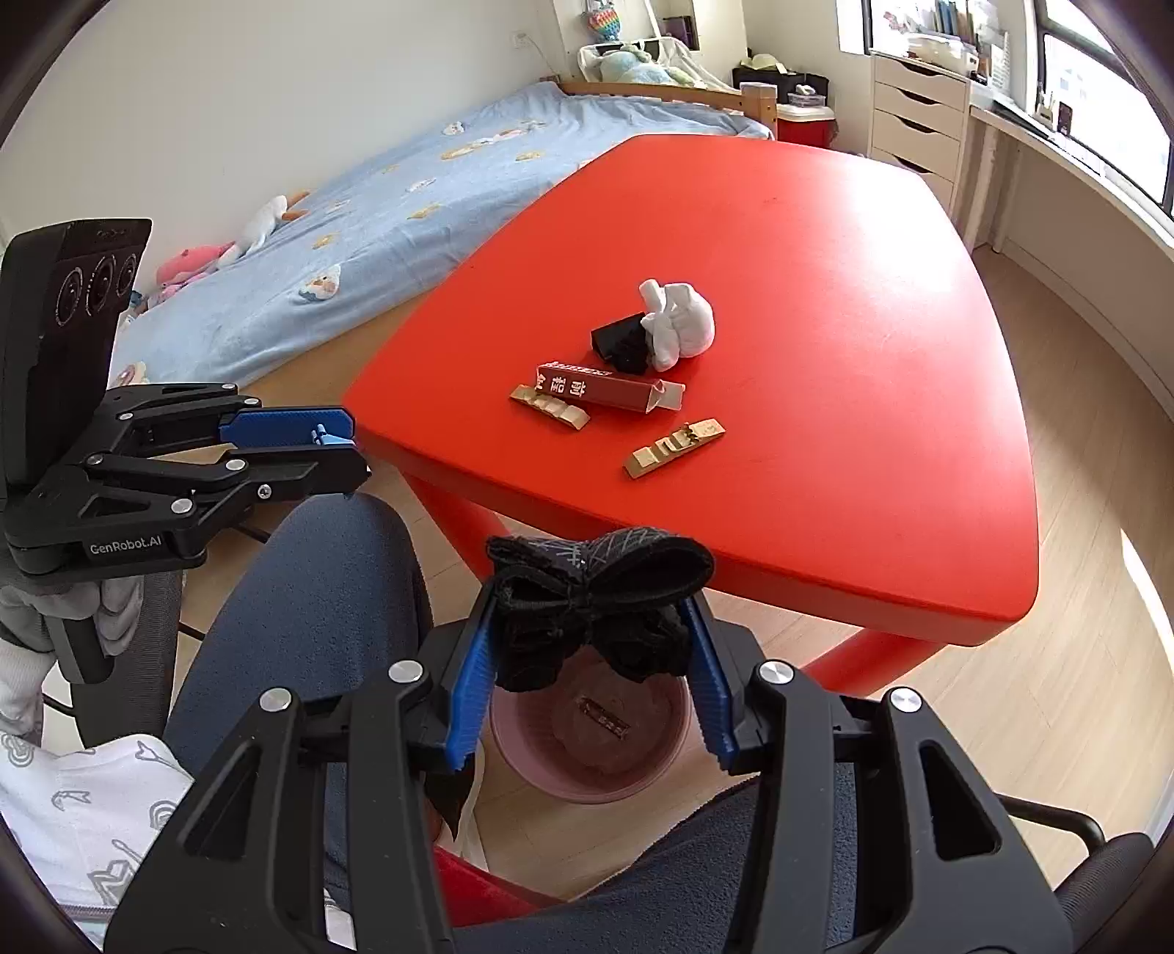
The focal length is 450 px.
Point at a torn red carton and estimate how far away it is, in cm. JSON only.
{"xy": [572, 382], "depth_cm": 27.6}
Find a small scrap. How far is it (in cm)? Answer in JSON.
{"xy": [642, 461], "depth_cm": 24.0}
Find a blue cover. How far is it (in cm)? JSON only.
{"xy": [527, 150], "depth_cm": 91.1}
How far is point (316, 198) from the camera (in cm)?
117.3
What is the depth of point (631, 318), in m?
0.294
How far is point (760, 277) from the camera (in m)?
0.331
